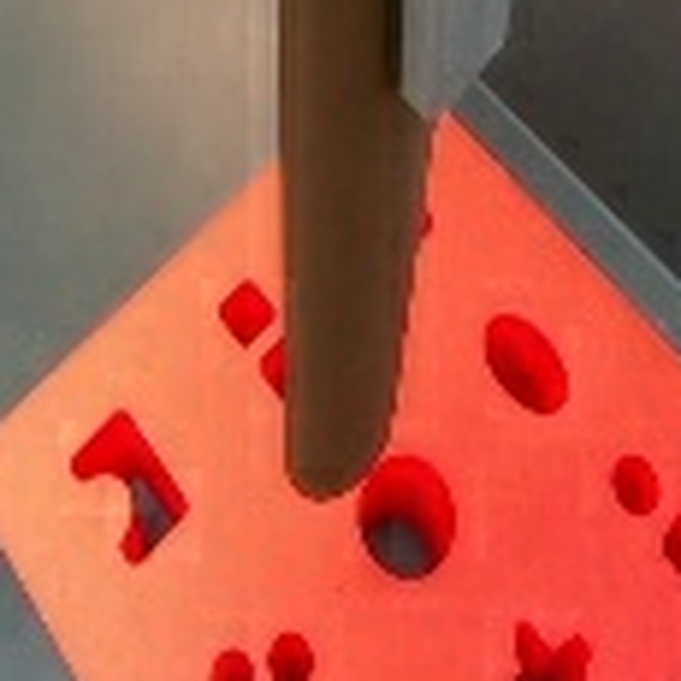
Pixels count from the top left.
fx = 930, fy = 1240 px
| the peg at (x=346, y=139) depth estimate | 5.7 inches |
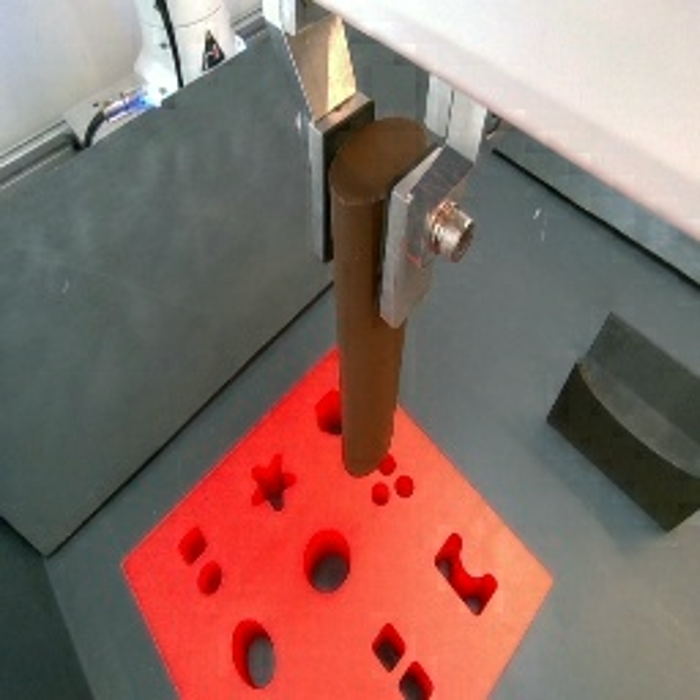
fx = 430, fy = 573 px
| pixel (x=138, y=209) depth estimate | 15.5 inches |
